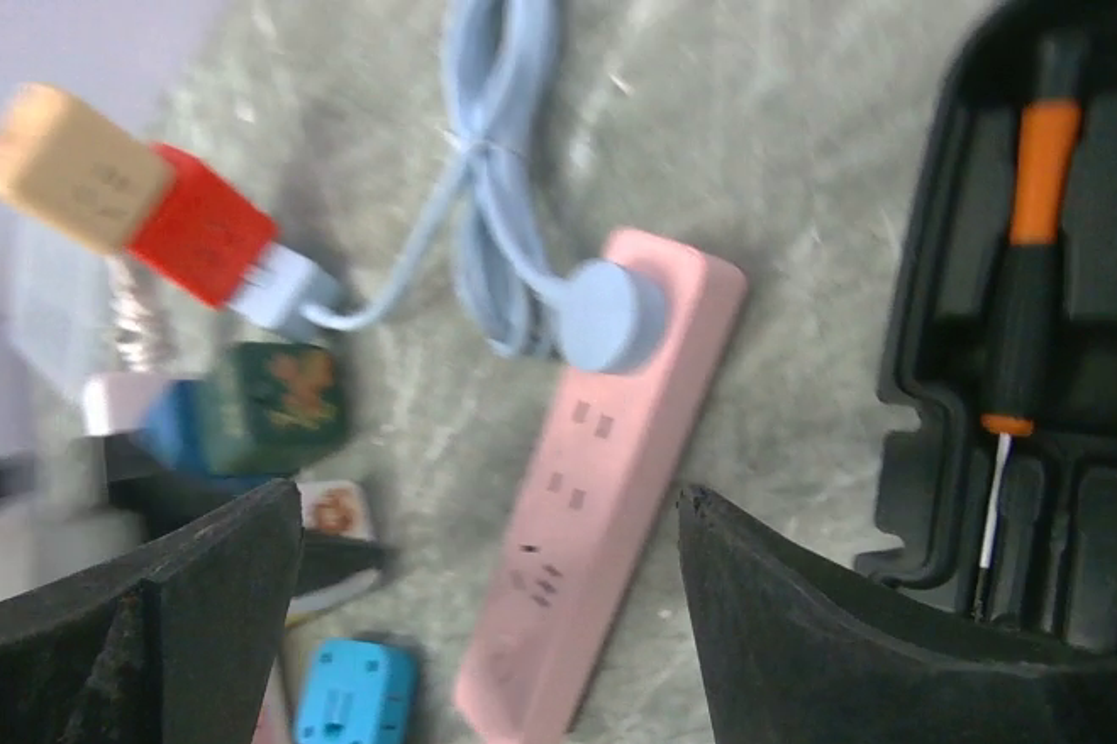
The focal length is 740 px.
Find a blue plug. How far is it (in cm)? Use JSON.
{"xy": [350, 729], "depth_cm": 34.5}
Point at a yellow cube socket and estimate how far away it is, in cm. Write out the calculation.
Location: (65, 165)
Opposite edges: (41, 217), (106, 119)
Apparent span = √((106 − 41)² + (217 − 119)²) = 118 px
True span ≈ 5.3 cm
Depth = focal length × true span / apparent span = 740 × 5.3 / 118 = 33.2 cm
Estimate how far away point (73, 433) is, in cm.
69.9
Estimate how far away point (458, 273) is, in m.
0.314
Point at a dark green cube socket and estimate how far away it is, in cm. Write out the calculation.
Location: (270, 394)
Opposite edges: (197, 409), (344, 409)
Apparent span = 344 − 197 = 147 px
True span ≈ 7.6 cm
Depth = focal length × true span / apparent span = 740 × 7.6 / 147 = 38.3 cm
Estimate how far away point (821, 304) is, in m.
0.233
